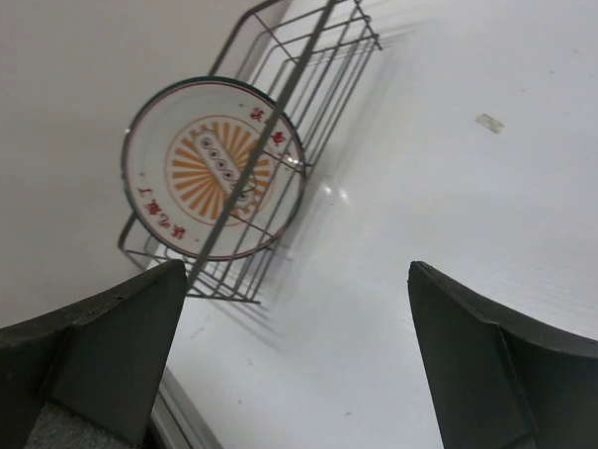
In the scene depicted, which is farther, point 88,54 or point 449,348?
point 88,54

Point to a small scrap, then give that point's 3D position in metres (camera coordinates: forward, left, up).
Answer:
[490,123], at (0.334, -0.169, 0.089)

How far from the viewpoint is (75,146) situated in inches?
25.41

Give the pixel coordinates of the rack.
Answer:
[321, 44]

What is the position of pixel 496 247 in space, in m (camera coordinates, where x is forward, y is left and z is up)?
(0.285, -0.148, -0.017)

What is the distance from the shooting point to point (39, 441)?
0.074 m

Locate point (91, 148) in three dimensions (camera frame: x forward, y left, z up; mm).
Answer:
(659, 350, 128)

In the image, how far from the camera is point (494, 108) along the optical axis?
33.7cm

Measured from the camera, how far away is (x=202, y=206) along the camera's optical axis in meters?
0.429

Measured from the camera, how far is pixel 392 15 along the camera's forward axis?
514 mm

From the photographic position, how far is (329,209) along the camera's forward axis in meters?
0.437

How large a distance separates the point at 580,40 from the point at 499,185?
0.139 m

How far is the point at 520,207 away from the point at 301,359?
0.234 meters

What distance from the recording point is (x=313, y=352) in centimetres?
36.6

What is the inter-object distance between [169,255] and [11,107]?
0.323 metres

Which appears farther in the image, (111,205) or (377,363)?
(111,205)

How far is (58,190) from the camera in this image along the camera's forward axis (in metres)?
0.642

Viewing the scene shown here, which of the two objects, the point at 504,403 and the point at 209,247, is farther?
the point at 209,247

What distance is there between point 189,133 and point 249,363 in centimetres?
25.7
